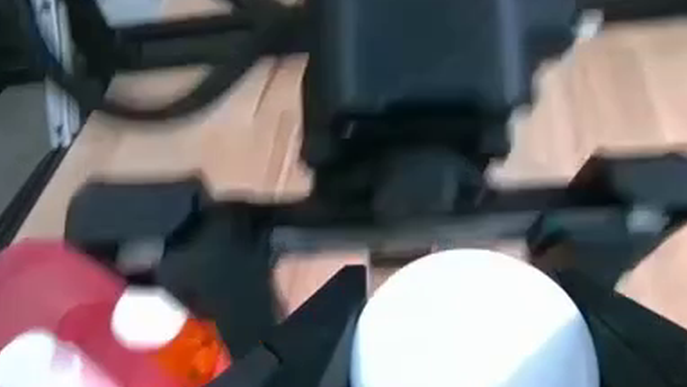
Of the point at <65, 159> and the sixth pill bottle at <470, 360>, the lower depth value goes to the sixth pill bottle at <470, 360>.
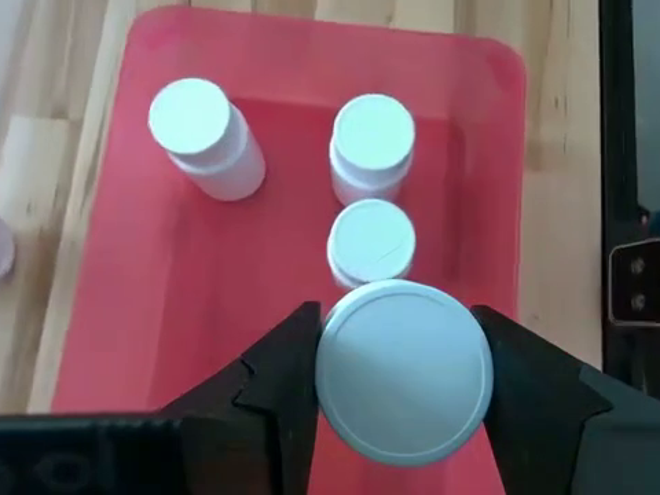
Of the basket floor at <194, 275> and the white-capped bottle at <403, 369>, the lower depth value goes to the white-capped bottle.
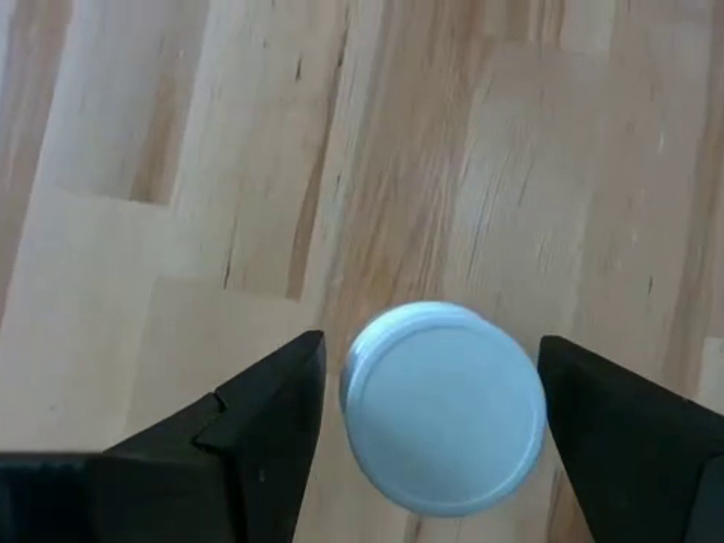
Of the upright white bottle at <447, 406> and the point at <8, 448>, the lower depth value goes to the upright white bottle at <447, 406>.
